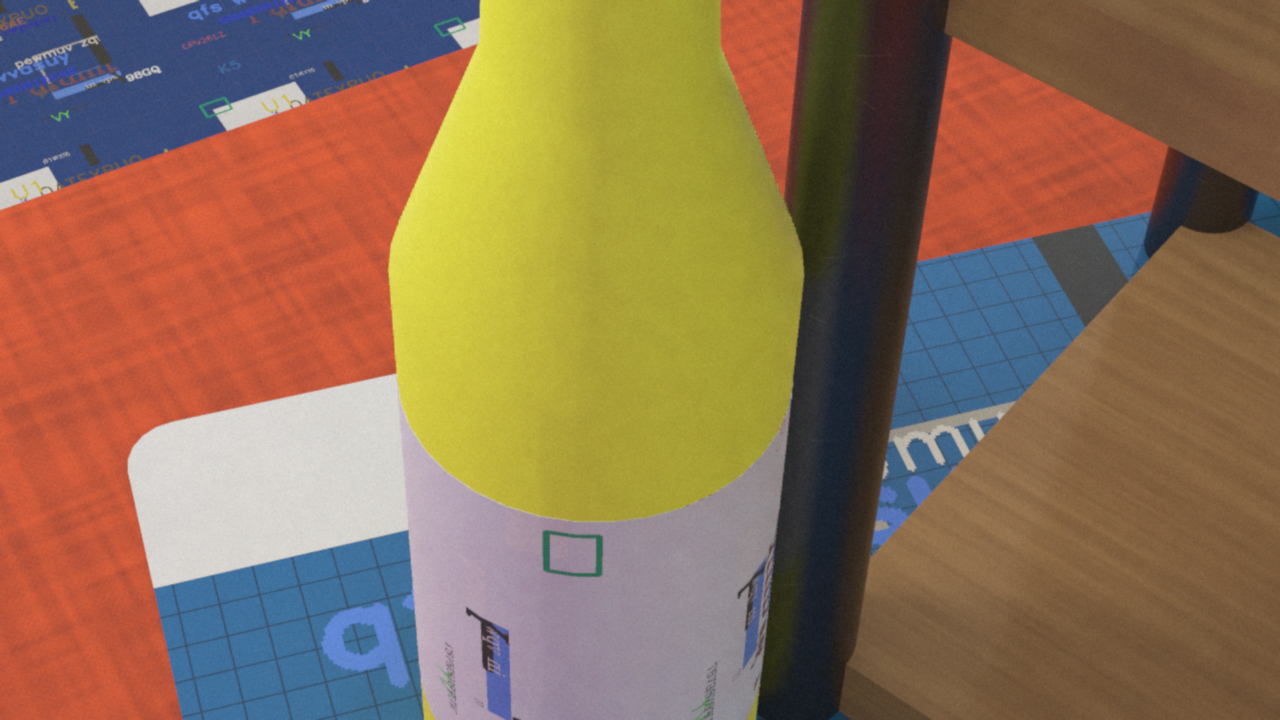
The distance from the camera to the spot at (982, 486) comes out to forty-seven centimetres.
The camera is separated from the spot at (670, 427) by thirty-two centimetres.
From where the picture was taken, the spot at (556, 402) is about thirty-two centimetres away.
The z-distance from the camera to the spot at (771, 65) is fifty-eight centimetres.
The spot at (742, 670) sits thirty-nine centimetres from the camera.
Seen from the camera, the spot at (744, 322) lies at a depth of thirty-two centimetres.
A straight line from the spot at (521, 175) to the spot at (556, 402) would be three centimetres long.
